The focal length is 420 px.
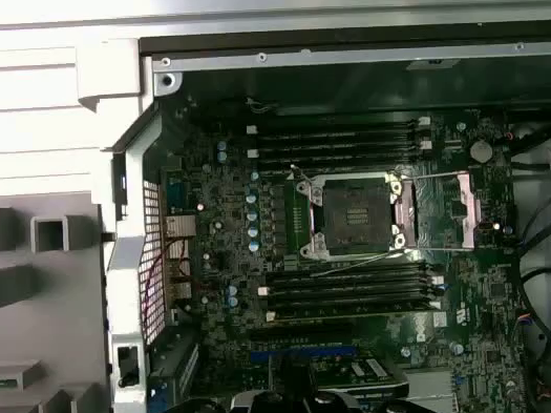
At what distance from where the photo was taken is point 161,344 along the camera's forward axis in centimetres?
30.1

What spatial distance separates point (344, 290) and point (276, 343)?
7.4cm

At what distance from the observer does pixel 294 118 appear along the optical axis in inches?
14.41

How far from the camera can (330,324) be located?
0.362 m

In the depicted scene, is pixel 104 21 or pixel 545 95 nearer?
pixel 545 95

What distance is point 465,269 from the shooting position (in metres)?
0.369

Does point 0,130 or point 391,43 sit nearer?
point 391,43

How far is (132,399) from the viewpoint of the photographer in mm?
207

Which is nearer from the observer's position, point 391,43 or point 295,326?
point 391,43

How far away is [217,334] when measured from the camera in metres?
0.359

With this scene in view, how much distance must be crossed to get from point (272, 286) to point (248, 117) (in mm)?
146

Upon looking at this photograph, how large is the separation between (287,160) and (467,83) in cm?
15.1

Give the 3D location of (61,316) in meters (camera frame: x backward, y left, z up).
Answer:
(-0.367, 0.192, -0.099)

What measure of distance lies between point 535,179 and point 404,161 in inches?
5.24

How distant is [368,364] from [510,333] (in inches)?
5.61

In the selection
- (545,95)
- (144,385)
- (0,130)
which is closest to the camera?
(144,385)

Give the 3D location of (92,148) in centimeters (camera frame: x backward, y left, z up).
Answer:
(-37.7, 16.8, 5.3)

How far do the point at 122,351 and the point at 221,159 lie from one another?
189 mm

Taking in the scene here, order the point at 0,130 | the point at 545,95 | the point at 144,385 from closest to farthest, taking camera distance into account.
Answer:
the point at 144,385 < the point at 545,95 < the point at 0,130

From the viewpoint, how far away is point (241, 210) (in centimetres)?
36.2

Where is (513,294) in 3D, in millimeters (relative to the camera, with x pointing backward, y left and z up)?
(-371, -212, -78)

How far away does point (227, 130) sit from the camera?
0.363 meters

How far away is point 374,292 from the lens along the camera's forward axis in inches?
14.28
